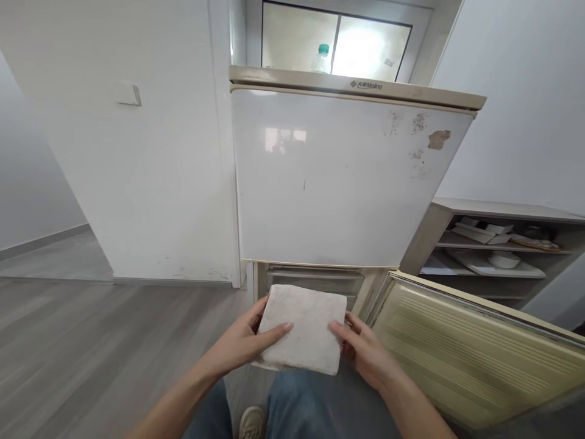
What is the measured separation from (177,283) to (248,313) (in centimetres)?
150.8

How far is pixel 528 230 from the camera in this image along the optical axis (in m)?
1.066

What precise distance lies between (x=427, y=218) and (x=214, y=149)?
1.132 meters

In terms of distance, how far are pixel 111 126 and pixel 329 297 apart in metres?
1.292

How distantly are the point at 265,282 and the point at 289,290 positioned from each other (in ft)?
1.698

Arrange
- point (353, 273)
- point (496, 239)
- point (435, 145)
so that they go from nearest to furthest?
point (435, 145)
point (353, 273)
point (496, 239)

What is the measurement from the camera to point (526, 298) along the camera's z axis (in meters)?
1.113

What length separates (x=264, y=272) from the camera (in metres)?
0.752

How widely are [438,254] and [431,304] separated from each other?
832 millimetres

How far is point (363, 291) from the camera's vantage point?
0.770m

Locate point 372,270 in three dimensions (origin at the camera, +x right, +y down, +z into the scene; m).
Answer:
(0.308, 0.259, 0.700)

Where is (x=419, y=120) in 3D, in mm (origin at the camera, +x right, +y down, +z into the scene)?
(262, -271, 369)

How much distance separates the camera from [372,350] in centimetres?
25.2

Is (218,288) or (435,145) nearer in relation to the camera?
(435,145)

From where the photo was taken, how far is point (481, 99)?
0.344 meters

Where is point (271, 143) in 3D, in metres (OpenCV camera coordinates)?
(-0.126, -0.641, 1.225)

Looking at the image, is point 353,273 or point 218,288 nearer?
point 353,273

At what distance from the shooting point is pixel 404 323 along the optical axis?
0.595 meters

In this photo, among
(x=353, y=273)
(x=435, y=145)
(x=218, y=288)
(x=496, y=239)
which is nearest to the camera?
(x=435, y=145)

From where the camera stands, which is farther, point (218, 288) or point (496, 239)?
point (218, 288)

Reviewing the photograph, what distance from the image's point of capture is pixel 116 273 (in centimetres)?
153.4

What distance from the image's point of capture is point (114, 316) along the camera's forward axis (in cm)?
125.0

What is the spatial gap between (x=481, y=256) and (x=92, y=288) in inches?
107.16
